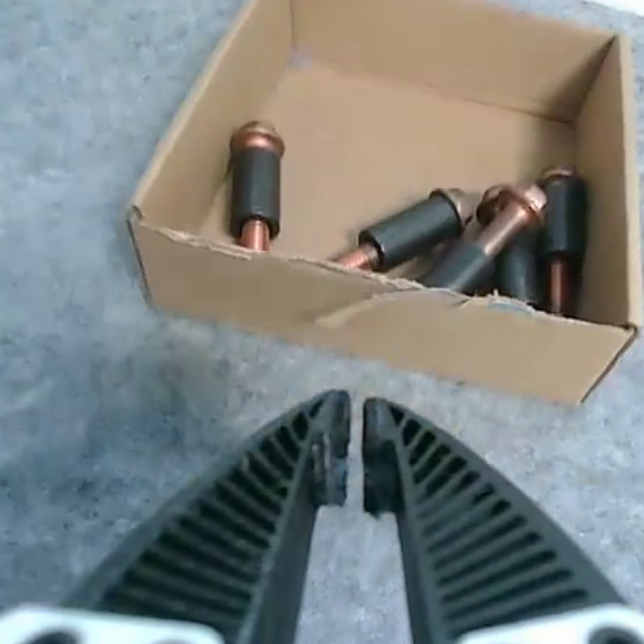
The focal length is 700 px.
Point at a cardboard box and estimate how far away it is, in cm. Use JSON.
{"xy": [398, 88], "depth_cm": 33.6}
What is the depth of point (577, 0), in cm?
41.8
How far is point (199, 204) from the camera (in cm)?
25.7
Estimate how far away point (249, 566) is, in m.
0.086
